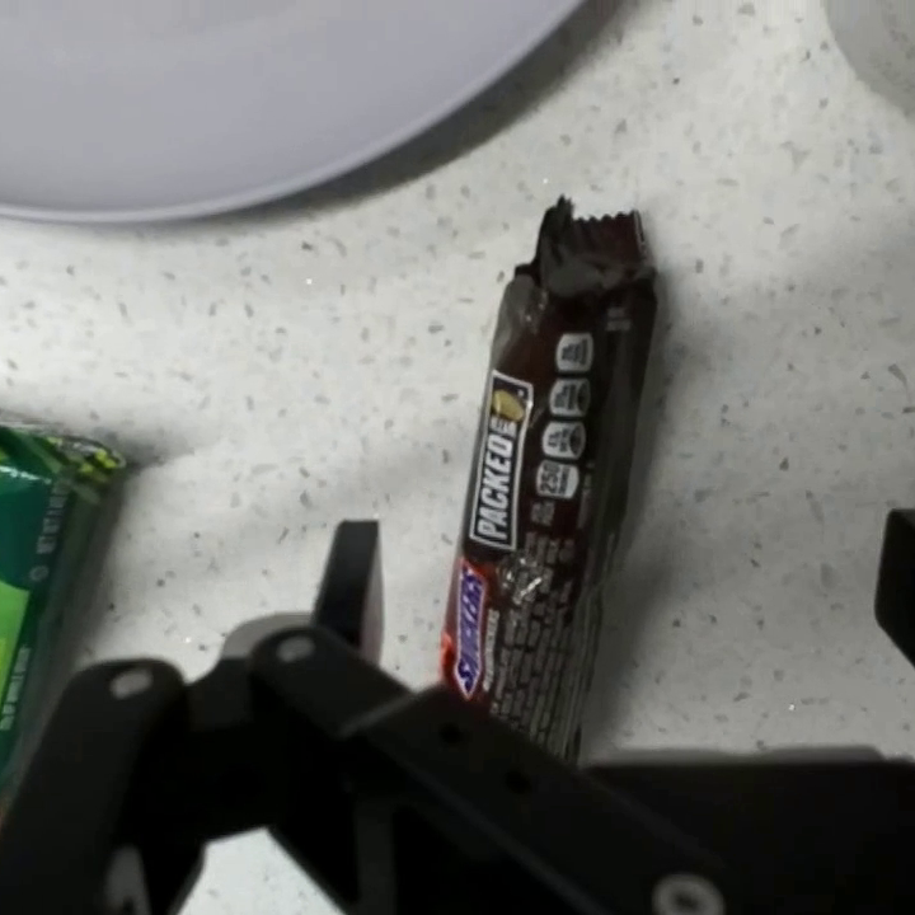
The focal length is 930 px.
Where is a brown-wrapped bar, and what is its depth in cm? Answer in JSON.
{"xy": [547, 497], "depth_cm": 18.0}
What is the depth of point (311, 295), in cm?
20.0
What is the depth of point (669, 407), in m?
0.202
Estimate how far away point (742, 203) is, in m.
0.188
